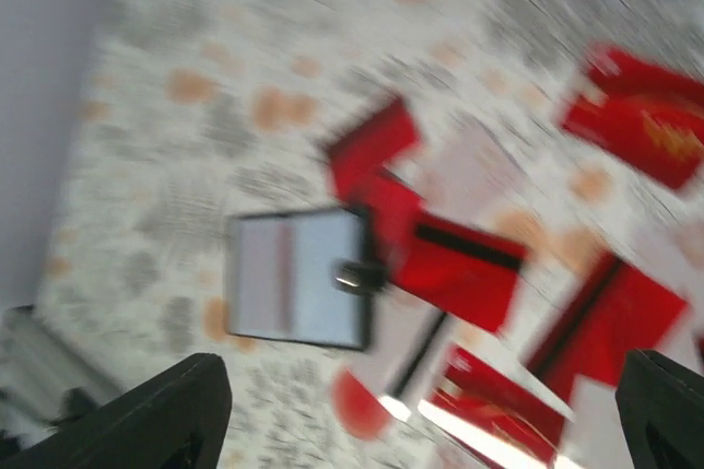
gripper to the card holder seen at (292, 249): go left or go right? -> left
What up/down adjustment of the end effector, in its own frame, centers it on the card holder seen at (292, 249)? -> down 11.6 cm
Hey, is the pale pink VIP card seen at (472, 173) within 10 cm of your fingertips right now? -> no
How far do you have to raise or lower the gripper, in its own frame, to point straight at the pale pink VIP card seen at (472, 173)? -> down 3.9 cm
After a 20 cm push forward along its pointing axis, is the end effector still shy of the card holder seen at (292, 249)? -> yes
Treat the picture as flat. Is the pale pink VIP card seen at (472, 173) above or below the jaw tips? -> above
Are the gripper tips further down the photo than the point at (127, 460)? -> no
